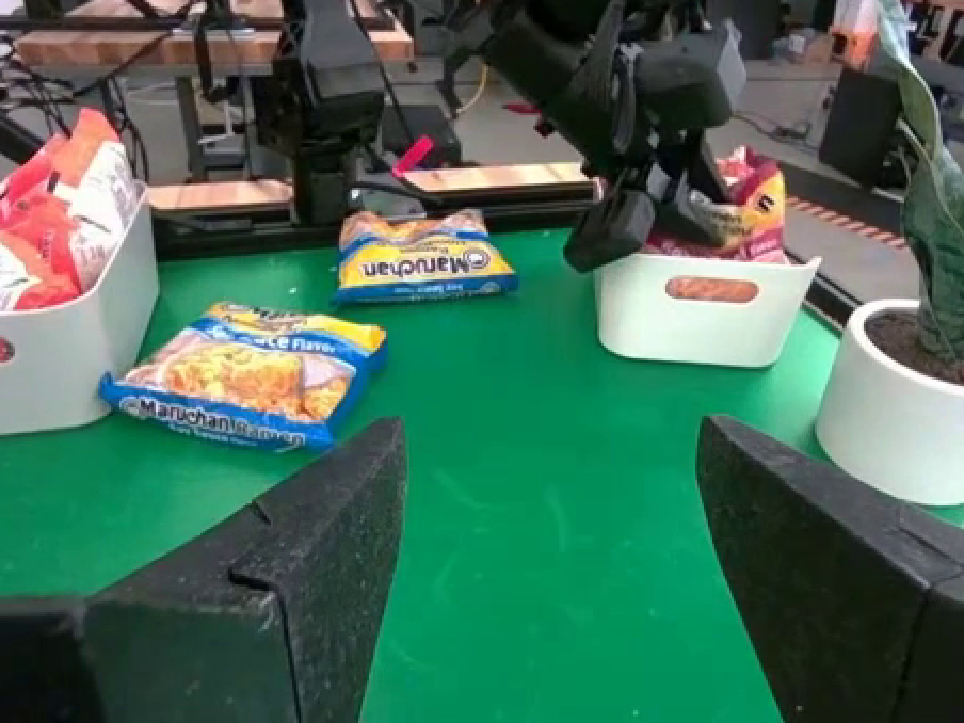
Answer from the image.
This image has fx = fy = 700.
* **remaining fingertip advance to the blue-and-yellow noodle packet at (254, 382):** 0.252 m.
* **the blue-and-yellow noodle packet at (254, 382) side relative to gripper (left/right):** Left.
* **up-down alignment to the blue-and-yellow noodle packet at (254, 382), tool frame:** 0.100 m down.
